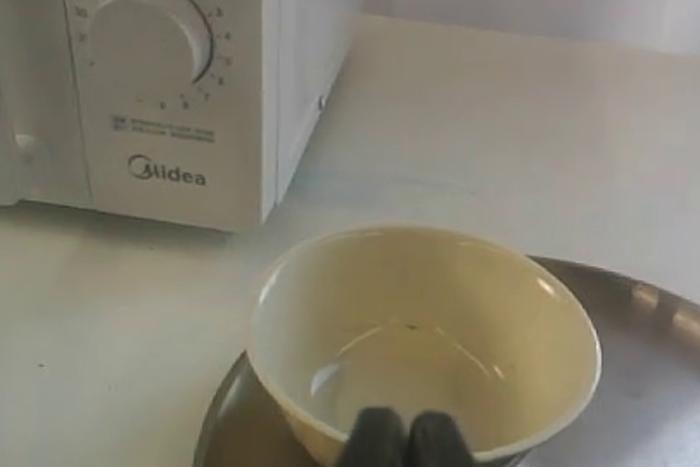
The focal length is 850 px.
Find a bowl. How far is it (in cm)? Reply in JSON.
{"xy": [412, 319], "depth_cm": 35.9}
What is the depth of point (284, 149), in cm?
42.8
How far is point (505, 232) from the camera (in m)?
0.46
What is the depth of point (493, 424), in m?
0.33
